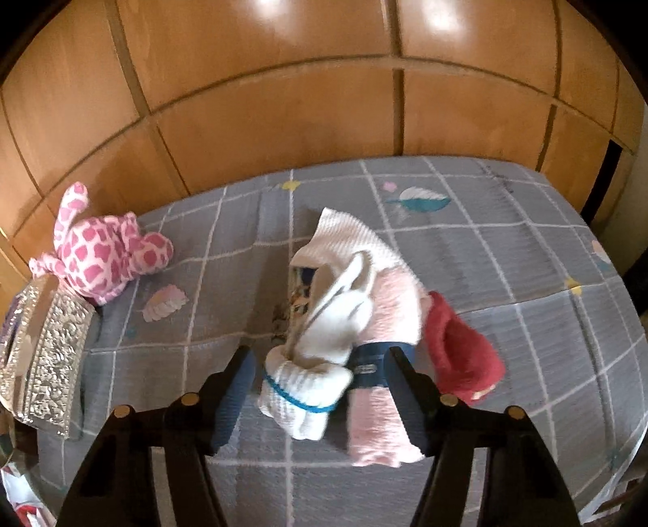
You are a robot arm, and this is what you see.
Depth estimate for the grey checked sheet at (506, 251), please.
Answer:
0.216 metres.
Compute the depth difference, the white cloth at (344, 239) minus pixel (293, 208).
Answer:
-0.076 metres.
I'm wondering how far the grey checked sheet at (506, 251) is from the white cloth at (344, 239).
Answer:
0.183 metres.
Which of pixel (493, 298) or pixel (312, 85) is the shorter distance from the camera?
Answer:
Pixel (493, 298).
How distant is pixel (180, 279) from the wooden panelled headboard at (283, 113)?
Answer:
0.275 metres.
